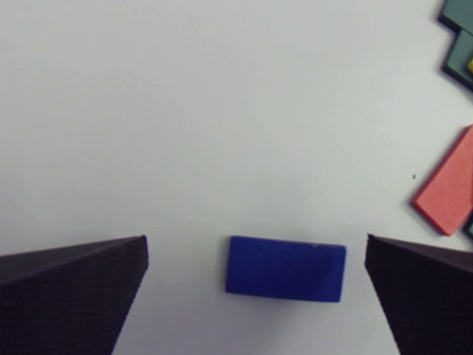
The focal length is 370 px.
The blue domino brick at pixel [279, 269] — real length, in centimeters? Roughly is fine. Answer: Estimated 4 centimeters.
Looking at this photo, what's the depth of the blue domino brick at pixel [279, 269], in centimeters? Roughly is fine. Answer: Maybe 13 centimeters.
